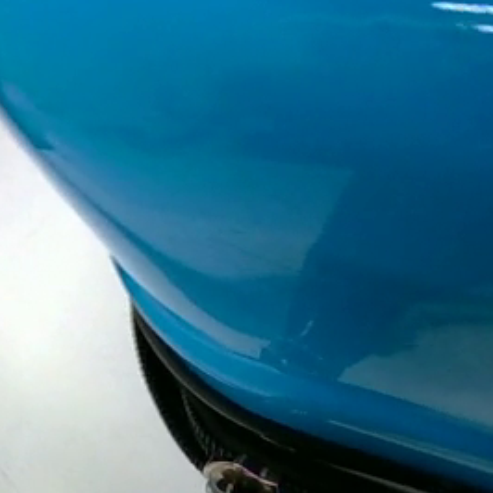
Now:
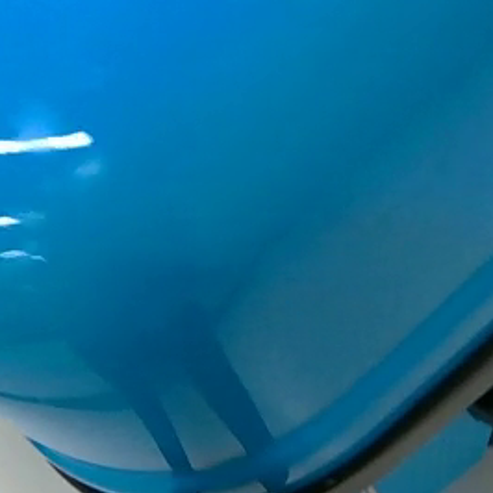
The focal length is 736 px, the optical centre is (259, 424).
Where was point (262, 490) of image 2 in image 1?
moved
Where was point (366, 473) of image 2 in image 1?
moved
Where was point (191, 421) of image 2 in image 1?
moved
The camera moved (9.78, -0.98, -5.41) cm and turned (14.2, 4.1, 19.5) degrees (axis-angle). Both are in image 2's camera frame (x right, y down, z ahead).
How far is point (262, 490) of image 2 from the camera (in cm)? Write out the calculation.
Match in image 1: it moved, so can't triangulate
Depth: about 15.7 cm
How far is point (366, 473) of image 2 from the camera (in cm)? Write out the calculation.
Match in image 1: it moved, so can't triangulate
Depth: about 16.6 cm
